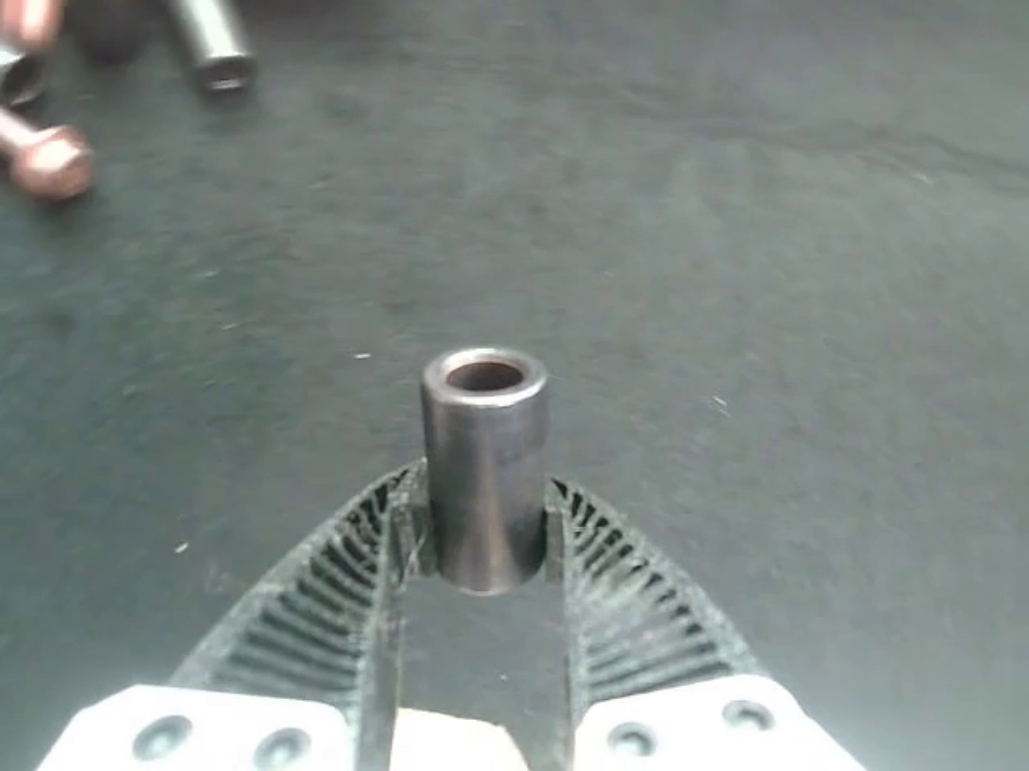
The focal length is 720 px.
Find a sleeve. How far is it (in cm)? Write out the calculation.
Location: (484, 465)
Edge pixels: (483, 595), (485, 347)
Size in pixels = √((485 − 483)² + (595 − 347)²) = 248 px
True size ≈ 4.2 cm
Depth = focal length × true size / size in pixels = 720 × 4.2 / 248 = 12.2 cm
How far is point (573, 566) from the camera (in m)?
0.107
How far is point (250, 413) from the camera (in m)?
0.214
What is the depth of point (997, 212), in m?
0.277
